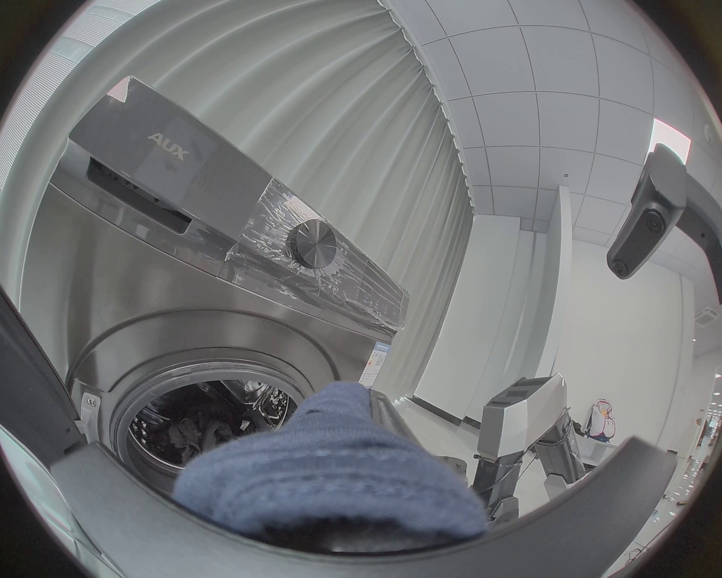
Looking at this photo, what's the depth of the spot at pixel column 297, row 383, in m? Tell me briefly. From the viewpoint of this photo, the spot at pixel column 297, row 383 is 0.28m away.
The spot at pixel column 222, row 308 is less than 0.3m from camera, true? Yes
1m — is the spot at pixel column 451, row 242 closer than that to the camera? No
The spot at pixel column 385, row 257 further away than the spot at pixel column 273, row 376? Yes
